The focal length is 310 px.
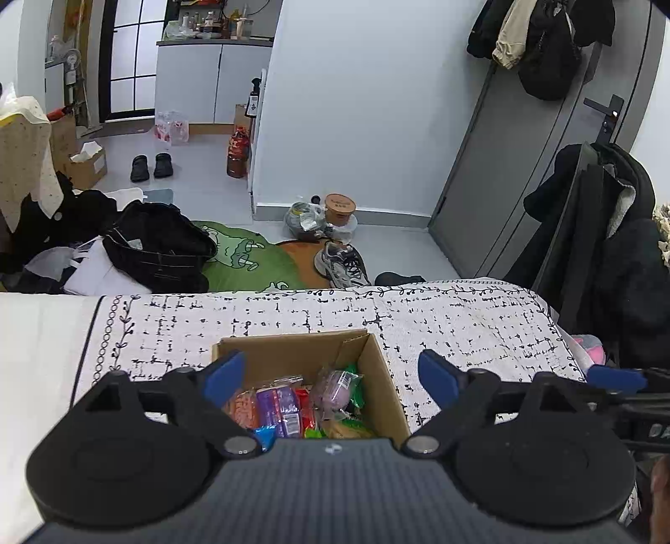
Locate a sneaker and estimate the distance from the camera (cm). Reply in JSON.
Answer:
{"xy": [341, 263], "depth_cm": 110.1}

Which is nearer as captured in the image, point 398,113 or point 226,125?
point 398,113

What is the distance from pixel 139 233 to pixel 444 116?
1324mm

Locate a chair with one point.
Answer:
(599,250)

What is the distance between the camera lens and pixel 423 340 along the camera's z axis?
42.5 cm

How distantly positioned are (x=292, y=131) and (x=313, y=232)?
438 millimetres

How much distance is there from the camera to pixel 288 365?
310mm

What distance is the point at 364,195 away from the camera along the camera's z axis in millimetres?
1454

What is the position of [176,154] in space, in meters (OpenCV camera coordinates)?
(-1.020, -0.816, 1.731)

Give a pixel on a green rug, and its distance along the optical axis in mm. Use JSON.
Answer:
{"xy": [251, 260], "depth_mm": 1158}

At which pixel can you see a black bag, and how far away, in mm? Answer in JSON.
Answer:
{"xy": [159, 247], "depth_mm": 861}

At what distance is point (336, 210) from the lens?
127.1 cm

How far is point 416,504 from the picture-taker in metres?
0.04

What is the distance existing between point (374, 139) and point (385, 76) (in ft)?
0.97

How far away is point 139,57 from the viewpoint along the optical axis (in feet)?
5.84

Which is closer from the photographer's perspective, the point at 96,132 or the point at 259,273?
the point at 259,273

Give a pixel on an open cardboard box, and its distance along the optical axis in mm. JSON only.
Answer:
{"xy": [377, 376], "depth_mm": 294}

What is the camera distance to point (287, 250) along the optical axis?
1.25m

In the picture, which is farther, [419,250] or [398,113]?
[419,250]

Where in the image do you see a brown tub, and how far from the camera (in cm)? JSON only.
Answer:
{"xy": [340, 207], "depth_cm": 128.9}

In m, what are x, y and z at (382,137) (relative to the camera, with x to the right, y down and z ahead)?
(0.225, -0.625, 1.260)

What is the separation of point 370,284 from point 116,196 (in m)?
1.33

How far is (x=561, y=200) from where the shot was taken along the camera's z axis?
23.18 inches
